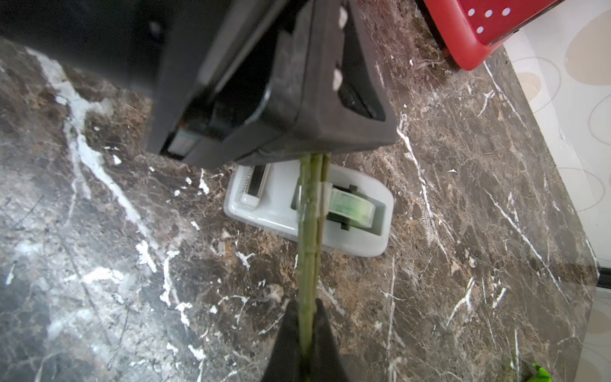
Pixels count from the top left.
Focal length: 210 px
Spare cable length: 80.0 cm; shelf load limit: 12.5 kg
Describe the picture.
A black gripper is above a dark, white-veined surface with a pale tape dispenser on it, and part of a red container with holes shows at the top right.
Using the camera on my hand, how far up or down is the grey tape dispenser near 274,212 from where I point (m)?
up by 0.013 m
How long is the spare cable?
80.0 cm
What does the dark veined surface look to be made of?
Marble or similar stone
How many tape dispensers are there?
There is one tape dispenser.
